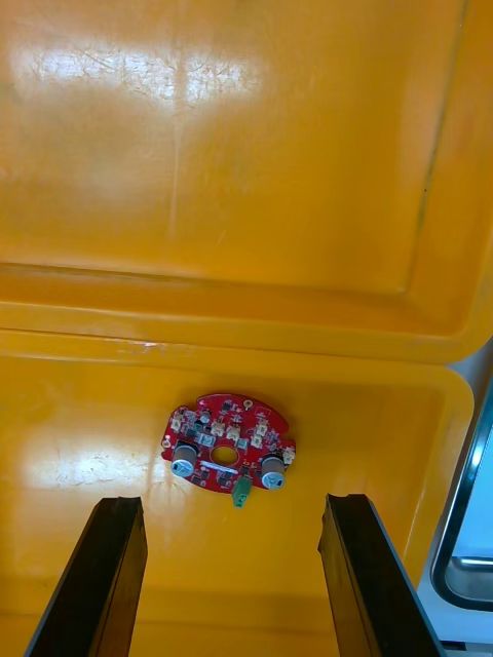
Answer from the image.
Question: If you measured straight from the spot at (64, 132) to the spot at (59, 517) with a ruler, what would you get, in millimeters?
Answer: roughly 278 millimeters

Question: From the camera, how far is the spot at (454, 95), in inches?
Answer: Its depth is about 8.8 inches.

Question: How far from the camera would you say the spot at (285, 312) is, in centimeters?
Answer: That's 21.5 centimeters.

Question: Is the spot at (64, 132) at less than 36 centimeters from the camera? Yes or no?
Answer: Yes

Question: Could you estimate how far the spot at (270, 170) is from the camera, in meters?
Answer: About 0.240 meters from the camera.

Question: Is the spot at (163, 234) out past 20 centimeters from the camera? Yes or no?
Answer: Yes

